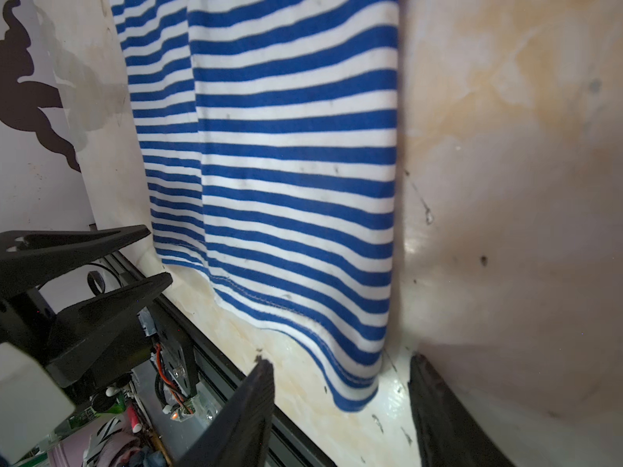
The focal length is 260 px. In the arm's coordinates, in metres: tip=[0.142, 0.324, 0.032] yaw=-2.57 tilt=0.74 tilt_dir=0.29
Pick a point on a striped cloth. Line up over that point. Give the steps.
Striped cloth: at (263, 85)
Spot straight below the gripper: (349, 362)
Gap right in the image: about -0.045 m
Gap up in the image: about 0.095 m
Image right, in the arm's axes = (cos(yaw), sin(yaw)) = (cos(-2.57), sin(-2.57)) = (-0.841, -0.541)
Image up, in the arm's axes = (-sin(yaw), cos(yaw)) = (0.541, -0.841)
Move = gap right * image right + gap up * image up = -0.045 * (-0.841, -0.541) + 0.095 * (0.541, -0.841) = (0.089, -0.056) m
Target = tip + move = (0.142, 0.324) + (0.089, -0.056) = (0.231, 0.268) m
Distance to move = sqrt(0.089^2 + (-0.056)^2) = 0.105 m
Lined up already (within 0.02 m)? 0.105 >= 0.02, so no
